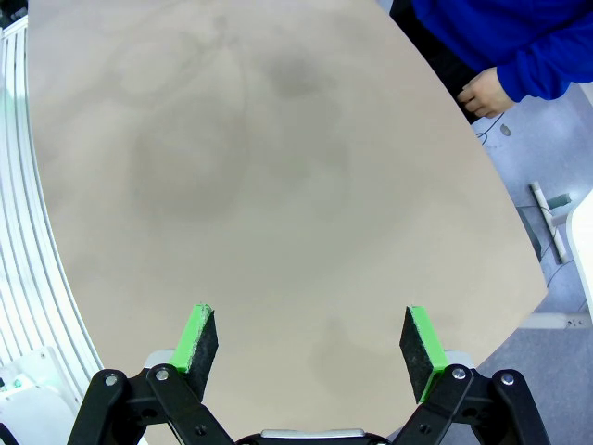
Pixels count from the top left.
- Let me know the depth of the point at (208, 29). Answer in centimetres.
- Approximately 43.1 cm.
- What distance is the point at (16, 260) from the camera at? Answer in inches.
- Approximately 17.5 in.
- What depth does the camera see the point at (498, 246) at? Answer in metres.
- Approximately 0.432 m.
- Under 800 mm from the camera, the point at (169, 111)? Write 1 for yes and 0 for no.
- 1
